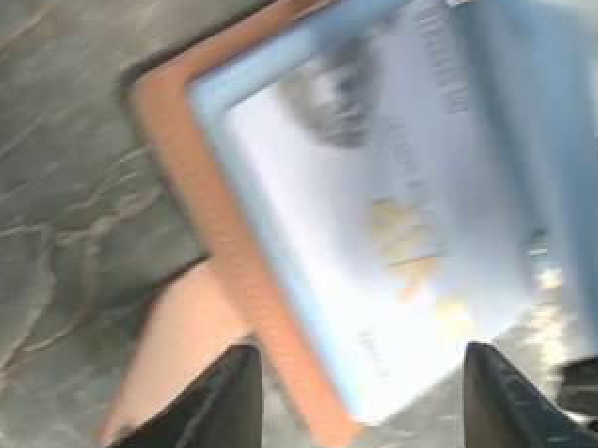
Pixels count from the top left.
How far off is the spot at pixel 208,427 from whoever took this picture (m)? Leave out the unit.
0.104
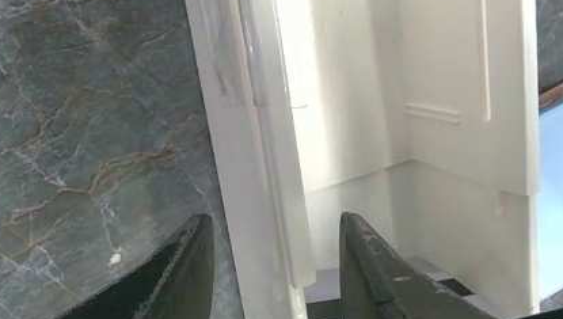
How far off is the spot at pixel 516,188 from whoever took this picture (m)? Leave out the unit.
0.198
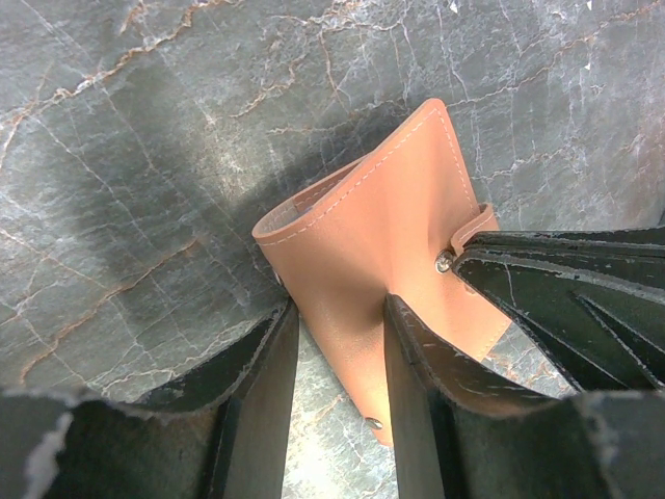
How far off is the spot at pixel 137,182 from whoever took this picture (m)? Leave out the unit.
0.121
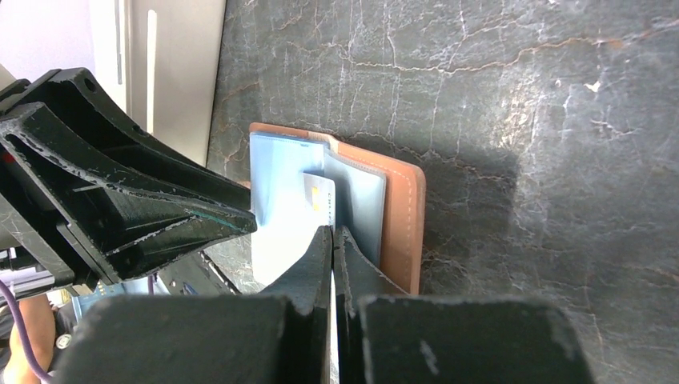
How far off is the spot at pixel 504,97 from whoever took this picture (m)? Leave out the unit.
0.110
